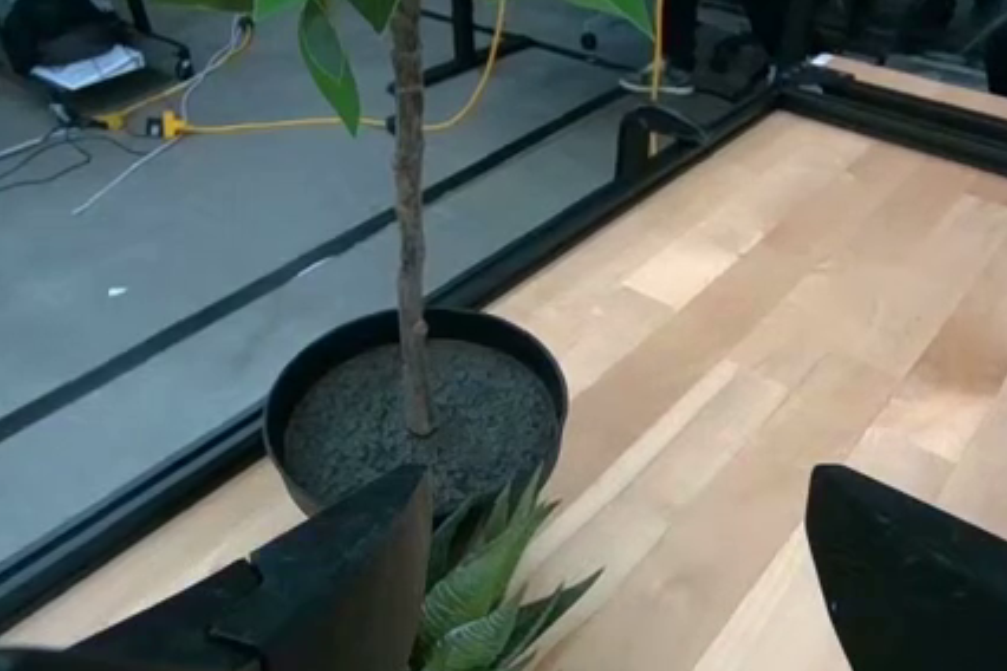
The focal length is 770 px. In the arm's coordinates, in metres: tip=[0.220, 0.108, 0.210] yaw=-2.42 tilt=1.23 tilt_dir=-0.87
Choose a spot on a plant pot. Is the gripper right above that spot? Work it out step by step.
Plant pot: pixel (339, 440)
Where the gripper would land: below the image
Gap right in the image ≈ -0.083 m
Gap up in the image ≈ 0.151 m
Image right, in the arm's axes = (cos(yaw), sin(yaw)) = (cos(-2.42), sin(-2.42)) = (-0.751, -0.661)
Image up, in the arm's axes = (-sin(yaw), cos(yaw)) = (0.661, -0.751)
Move = gap right × image right + gap up × image up = -0.083 × (-0.751, -0.661) + 0.151 × (0.661, -0.751) = (0.162, -0.059) m
Target = tip + move = (0.220, 0.108) + (0.162, -0.059) = (0.382, 0.049) m
Distance to move = √(0.162² + (-0.059)²) = 0.172 m
Lined up (within 0.02 m)? 0.172 ≥ 0.02, so no
